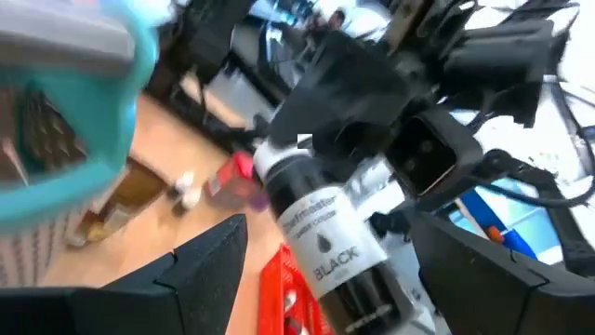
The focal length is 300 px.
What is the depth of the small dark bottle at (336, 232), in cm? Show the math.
True span: about 3.2 cm
Endpoints: (294, 254), (361, 221)
Apparent span = sqrt((361 - 294)^2 + (254 - 221)^2) = 75 px
Distance = focal length * true span / apparent span = 300 * 3.2 / 75 = 12.8 cm
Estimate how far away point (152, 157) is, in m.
0.416
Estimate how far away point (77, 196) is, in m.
0.117
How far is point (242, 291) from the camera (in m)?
0.394
